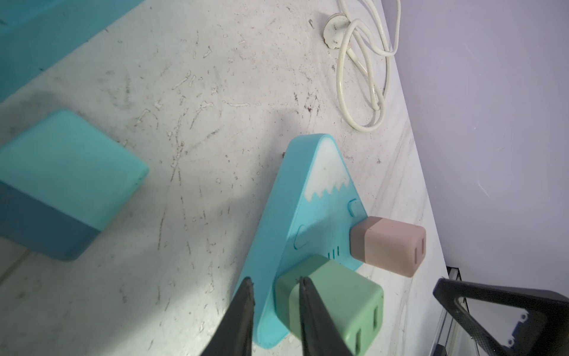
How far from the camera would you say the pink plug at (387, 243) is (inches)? Around 5.8 inches
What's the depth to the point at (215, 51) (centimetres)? Around 15.7 centimetres
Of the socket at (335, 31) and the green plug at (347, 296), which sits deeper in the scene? The socket
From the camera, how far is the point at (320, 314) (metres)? Around 0.070 metres
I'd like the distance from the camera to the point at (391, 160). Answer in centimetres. Around 34.1 centimetres
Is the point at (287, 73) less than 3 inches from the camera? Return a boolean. False
